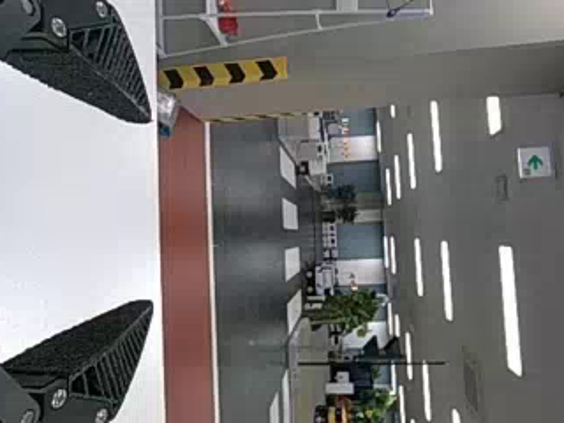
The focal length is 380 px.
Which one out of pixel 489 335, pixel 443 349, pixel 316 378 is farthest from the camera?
pixel 316 378

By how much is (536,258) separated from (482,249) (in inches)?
51.98

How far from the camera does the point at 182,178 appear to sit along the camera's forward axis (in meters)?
2.688

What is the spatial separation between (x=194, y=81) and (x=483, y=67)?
1721mm

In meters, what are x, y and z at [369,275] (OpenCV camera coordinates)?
(2.330, 1.711, 10.099)

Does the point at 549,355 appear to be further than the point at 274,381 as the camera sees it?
No

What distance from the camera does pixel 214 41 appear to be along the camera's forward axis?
2226 millimetres

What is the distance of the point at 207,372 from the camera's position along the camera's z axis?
115.02 inches

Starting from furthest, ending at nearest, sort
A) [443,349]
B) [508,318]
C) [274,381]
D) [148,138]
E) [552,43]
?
[443,349] → [274,381] → [508,318] → [552,43] → [148,138]

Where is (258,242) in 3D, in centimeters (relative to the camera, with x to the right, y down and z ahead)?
(-29.2, 38.6, 483.2)

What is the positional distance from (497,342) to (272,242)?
3133 mm

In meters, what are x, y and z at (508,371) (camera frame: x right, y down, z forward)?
(2.353, 1.658, 3.841)

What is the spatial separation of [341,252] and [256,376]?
640.8cm

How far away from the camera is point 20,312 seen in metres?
0.343

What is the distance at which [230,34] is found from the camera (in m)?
2.091

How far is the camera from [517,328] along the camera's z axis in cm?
359.6

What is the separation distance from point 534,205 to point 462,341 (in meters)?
2.982

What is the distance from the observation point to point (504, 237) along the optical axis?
3776mm

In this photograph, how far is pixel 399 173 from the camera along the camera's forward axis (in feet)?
28.838

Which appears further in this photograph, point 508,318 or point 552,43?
point 508,318

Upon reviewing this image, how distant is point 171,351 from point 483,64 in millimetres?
2540

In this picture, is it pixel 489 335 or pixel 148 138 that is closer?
pixel 148 138

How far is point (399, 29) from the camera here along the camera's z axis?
2057 millimetres
